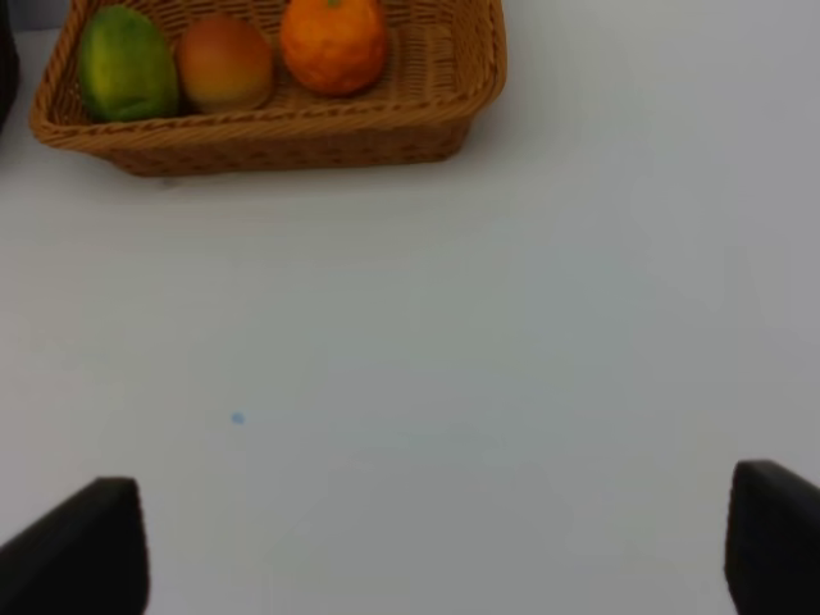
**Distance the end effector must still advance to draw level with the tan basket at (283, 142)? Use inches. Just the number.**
15.4

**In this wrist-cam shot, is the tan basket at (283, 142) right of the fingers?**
no

